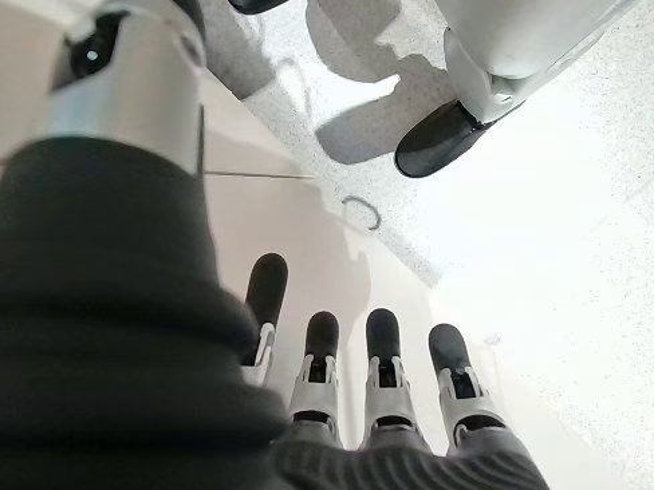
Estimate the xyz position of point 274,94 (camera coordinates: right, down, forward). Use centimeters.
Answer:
(-7.4, -21.2, 59.7)

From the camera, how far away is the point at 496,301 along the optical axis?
0.59m

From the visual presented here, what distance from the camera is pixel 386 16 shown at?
0.55m

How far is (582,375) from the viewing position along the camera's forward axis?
23.21 inches

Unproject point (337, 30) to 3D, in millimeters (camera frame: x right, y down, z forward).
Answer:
(14, -287, 567)

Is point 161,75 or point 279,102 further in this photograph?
point 279,102

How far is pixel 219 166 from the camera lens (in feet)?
0.85

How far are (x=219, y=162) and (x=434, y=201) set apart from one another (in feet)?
1.27

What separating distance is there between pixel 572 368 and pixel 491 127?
35.2cm

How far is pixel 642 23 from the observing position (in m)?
0.51

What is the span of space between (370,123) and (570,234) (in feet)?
1.00

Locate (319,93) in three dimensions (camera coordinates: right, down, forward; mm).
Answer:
(-10, -211, 585)

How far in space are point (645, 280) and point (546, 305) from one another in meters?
0.12

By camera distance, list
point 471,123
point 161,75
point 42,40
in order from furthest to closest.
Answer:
point 471,123
point 42,40
point 161,75

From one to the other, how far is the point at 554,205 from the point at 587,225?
0.162 ft

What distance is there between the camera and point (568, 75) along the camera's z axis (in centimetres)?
53.1

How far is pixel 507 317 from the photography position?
23.41 inches

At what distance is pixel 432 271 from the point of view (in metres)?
0.60

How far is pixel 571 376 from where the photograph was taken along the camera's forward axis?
592 mm

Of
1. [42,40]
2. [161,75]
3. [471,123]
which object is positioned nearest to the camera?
[161,75]

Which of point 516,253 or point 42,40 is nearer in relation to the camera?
point 42,40

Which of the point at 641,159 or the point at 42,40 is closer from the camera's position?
the point at 42,40

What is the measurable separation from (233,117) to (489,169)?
1.131 feet
